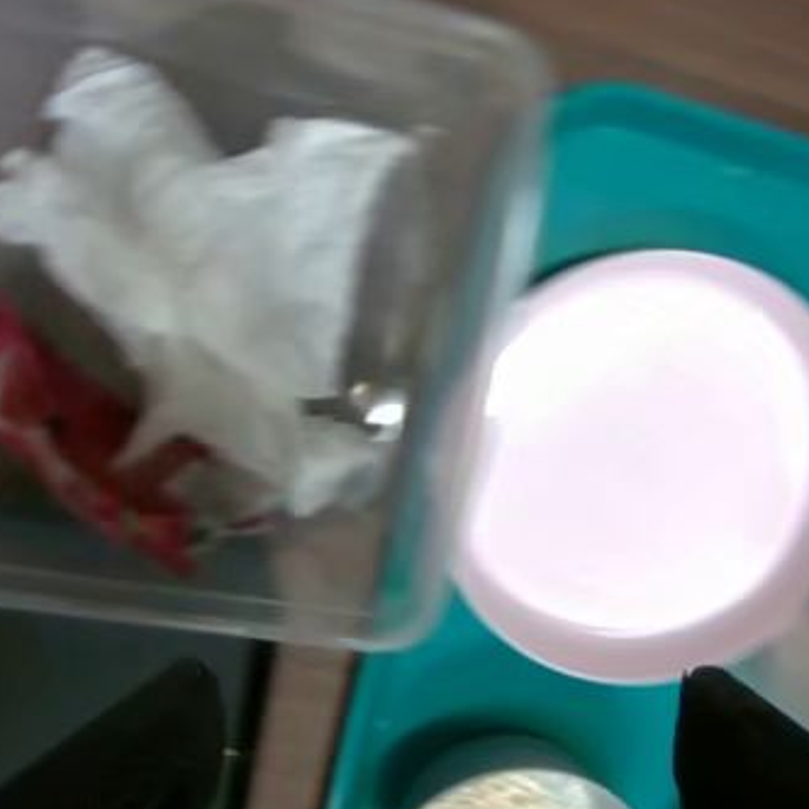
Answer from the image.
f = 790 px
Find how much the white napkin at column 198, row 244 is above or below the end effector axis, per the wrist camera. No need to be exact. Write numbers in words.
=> six millimetres up
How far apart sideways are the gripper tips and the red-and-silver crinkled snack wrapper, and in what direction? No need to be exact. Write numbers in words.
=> one hundred thirty-three millimetres to the left
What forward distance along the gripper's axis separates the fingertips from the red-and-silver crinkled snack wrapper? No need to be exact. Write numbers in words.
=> one hundred sixty-seven millimetres
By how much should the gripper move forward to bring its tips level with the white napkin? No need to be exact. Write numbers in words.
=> one hundred ninety-seven millimetres
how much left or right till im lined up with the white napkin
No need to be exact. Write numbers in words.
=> eighty-seven millimetres to the left
